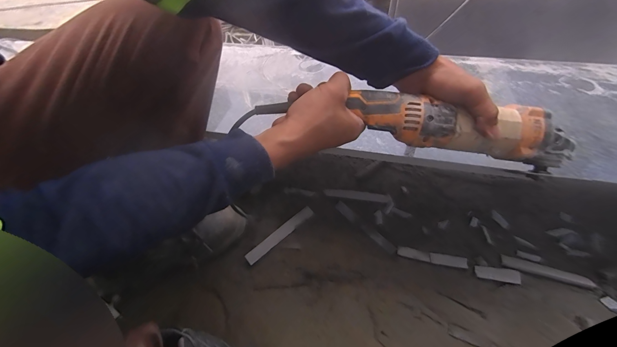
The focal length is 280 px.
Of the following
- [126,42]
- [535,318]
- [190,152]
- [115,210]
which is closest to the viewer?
[115,210]

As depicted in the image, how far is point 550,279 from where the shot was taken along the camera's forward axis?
50.8cm

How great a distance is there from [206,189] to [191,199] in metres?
0.02

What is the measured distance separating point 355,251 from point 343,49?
39.9cm

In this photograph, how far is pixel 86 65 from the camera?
0.33 meters

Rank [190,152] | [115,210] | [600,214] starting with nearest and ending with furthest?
[115,210] → [190,152] → [600,214]

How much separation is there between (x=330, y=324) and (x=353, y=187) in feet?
1.02

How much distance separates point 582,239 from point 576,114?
0.838 feet

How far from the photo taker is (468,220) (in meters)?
0.60

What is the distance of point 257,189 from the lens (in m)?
0.69

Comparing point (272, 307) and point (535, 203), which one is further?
point (535, 203)

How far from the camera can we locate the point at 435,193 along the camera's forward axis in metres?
0.66

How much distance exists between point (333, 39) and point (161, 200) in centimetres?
26.2

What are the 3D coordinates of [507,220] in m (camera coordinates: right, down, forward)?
(0.431, 0.102, 0.594)

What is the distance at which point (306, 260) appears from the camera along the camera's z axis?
56.9 centimetres

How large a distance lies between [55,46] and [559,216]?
915 mm

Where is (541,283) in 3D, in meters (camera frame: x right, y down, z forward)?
(0.428, 0.201, 0.504)

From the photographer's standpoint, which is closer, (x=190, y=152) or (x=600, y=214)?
(x=190, y=152)

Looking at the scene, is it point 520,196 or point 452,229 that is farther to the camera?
point 520,196

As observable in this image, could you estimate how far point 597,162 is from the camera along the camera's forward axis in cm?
43.8

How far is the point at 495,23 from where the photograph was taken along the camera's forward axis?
0.95 m

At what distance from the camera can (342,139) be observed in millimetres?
335

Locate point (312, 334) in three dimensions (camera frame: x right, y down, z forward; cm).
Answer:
(0.6, 28.6, 49.0)
